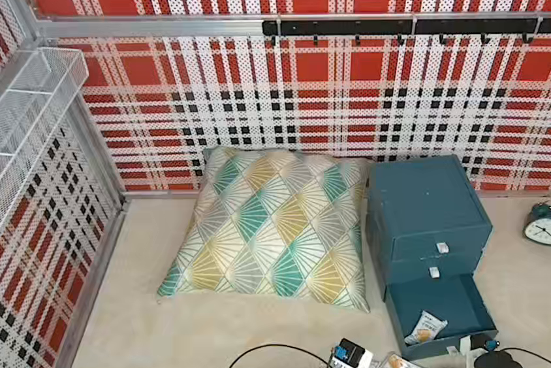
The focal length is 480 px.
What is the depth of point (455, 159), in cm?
99.2
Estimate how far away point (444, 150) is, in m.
1.217
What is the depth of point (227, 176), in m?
1.060
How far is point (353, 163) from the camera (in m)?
1.134
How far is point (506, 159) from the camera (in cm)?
123.2
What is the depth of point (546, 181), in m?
1.263
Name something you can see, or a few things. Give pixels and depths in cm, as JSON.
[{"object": "teal alarm clock", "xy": [545, 223], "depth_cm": 109.8}, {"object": "patterned green yellow pillow", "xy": [269, 223], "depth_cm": 96.2}]
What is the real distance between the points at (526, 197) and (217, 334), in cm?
86.2
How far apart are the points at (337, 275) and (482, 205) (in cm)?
30.9
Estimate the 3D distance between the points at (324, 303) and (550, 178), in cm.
72.9
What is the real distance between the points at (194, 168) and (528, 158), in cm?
86.0
